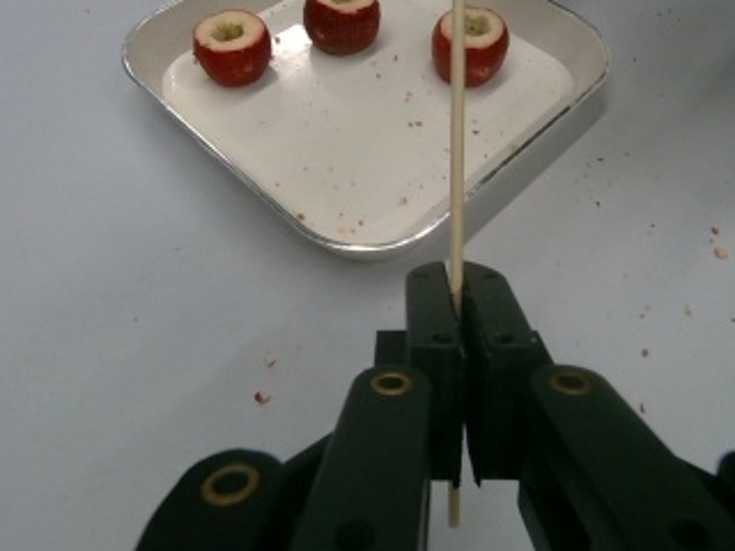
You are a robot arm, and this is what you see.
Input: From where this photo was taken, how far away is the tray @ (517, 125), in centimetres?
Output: 19.3 cm
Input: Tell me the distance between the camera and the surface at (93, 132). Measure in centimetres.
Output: 19.9 cm
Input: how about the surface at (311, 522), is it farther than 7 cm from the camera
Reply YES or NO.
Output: NO
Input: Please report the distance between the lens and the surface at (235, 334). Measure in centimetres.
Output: 15.6 cm
